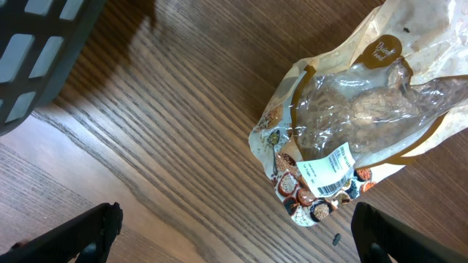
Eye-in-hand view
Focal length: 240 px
Left/right offset of the white barcode label seen at column 327, row 172 with respect to the end effector, in metres?
Right by 0.069 metres.

From the fingertips, how far forward (along the gripper axis) is the white barcode label seen at column 327, row 172, in metres?
0.073 metres.

